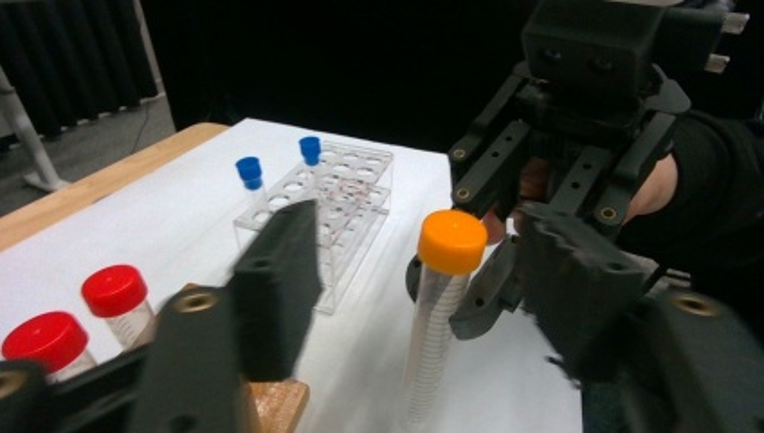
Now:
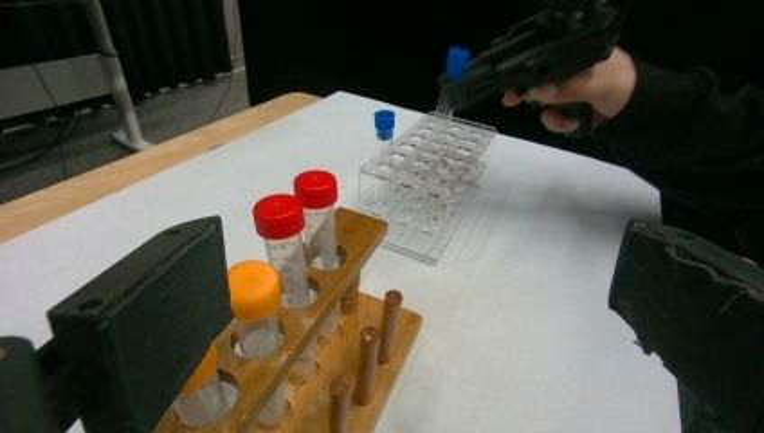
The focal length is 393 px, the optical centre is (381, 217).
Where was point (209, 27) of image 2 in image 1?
[127, 52]
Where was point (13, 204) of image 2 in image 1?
out of view
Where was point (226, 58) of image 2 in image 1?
[149, 82]
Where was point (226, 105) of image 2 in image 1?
[153, 132]
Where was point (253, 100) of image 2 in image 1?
[178, 126]
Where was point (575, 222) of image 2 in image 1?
hidden
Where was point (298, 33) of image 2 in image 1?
[216, 53]
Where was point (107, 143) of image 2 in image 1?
[18, 187]
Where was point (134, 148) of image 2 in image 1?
[50, 190]
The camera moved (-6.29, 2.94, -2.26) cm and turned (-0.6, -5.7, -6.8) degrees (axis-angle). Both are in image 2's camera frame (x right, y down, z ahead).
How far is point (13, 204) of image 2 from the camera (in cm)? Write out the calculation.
Same point in image 1: out of view, so can't triangulate
Depth: about 39.4 cm
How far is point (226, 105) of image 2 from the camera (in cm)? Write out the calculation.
Same point in image 1: (153, 132)
Lens distortion: small
With the camera's turn undone = (153, 132) rotated by (0.6, 5.7, 6.8) degrees = (213, 109)
Shift in x = 213 - 226 = -13 px
Pixels from centre = 213 - 381 = -168 px
Depth = (focal length * move right - pixels from centre * move ahead) / shift = (393 * (-6.29) - (-168) * (-2.26)) / (-13) = (-2471.97 - 379.68) / (-13) = -2851.65 / (-13) = 219.4 cm
